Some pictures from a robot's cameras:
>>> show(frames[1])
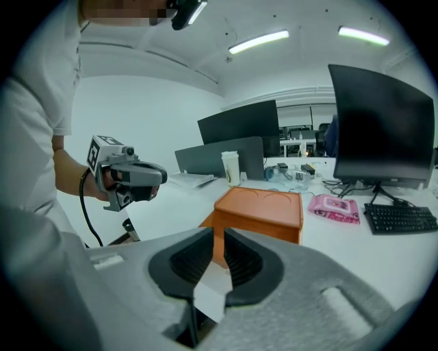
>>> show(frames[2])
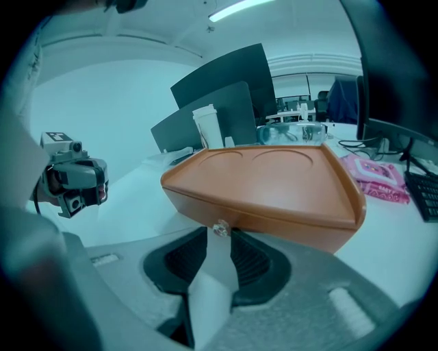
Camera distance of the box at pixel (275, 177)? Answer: 0.4 feet
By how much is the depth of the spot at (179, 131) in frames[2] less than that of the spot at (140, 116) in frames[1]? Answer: 2.2 feet
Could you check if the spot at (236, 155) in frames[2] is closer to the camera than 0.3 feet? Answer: no
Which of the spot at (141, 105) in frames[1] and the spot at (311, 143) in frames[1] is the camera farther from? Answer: the spot at (311, 143) in frames[1]
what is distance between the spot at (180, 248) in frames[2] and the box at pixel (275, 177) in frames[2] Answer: 0.4 feet
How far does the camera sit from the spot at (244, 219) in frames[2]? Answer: 0.3 feet
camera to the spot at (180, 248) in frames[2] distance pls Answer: 0.2 feet
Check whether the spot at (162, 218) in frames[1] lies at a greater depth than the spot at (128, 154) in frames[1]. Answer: yes
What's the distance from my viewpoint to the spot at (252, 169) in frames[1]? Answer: 1.9 feet
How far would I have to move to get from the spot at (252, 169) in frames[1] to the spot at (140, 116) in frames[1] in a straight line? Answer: 6.0 feet
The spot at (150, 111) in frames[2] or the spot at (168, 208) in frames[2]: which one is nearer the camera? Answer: the spot at (168, 208) in frames[2]
